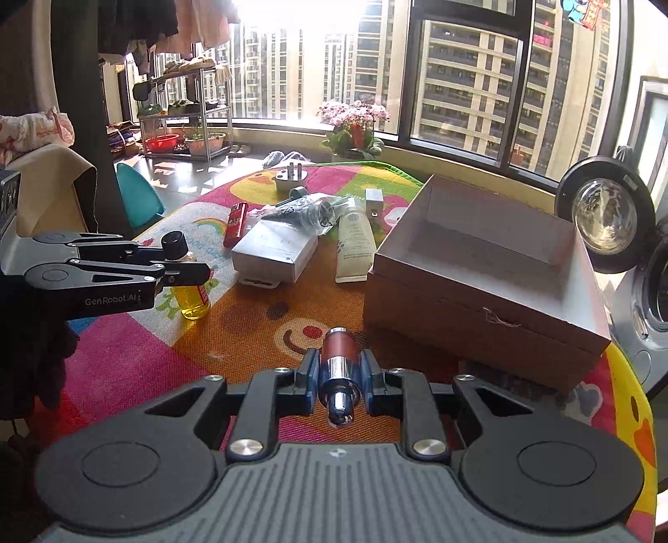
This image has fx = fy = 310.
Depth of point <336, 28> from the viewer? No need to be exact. approx. 161 centimetres
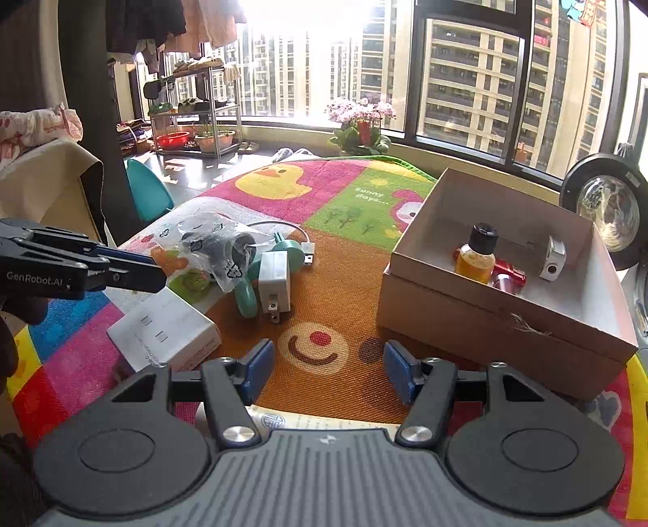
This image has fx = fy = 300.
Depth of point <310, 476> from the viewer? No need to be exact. approx. 4 centimetres
